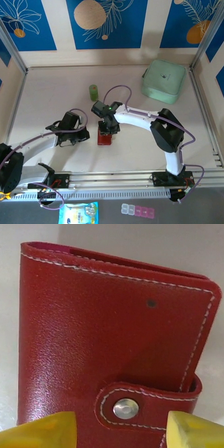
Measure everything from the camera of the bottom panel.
Aiming the tool tip at the card holder at (107, 358) without moving forward requires 1 cm to the left and 2 cm up.
